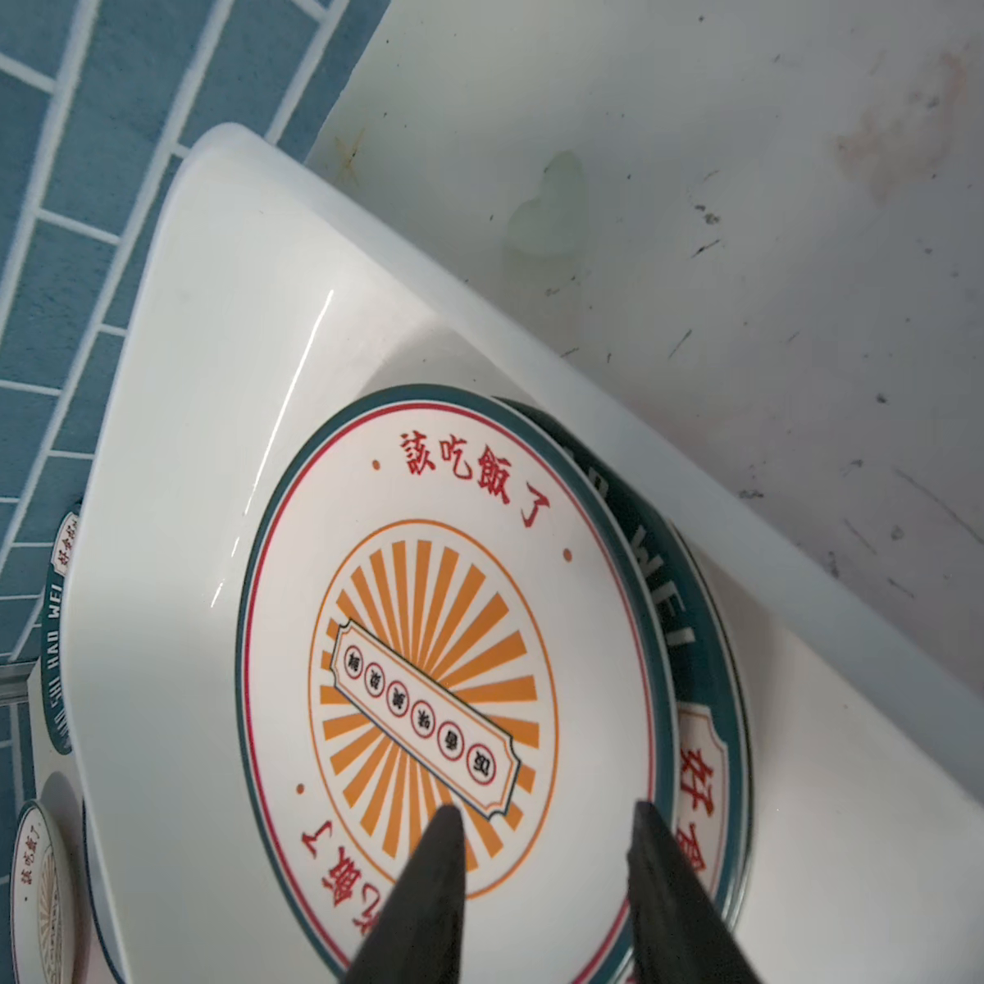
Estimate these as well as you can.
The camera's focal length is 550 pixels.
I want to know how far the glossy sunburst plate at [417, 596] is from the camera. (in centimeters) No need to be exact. 18
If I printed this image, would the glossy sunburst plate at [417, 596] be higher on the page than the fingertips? yes
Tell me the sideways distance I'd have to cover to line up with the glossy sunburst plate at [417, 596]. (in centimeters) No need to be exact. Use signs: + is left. 4
